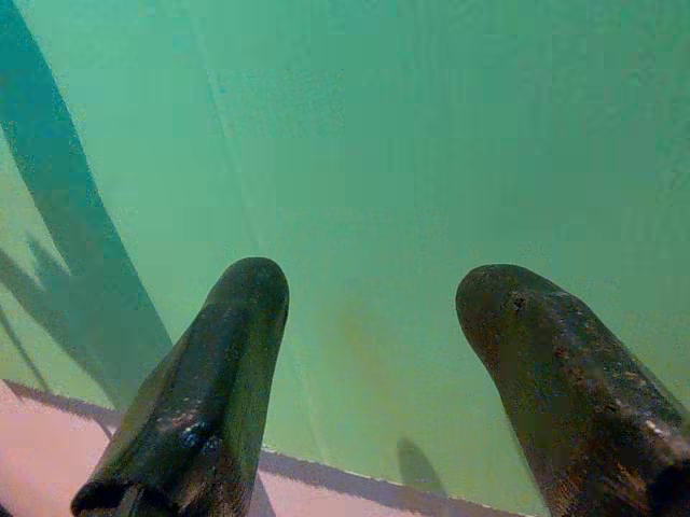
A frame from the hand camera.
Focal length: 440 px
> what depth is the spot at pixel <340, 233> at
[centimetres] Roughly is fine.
The spot at pixel <340, 233> sits about 13cm away.
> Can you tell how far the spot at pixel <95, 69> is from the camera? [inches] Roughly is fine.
About 5in.
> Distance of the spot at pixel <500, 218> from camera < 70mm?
nope
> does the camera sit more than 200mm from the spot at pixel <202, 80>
nope
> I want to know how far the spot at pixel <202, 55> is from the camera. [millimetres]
About 116mm from the camera.
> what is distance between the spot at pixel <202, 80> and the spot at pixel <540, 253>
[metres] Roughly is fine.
Approximately 0.10m.
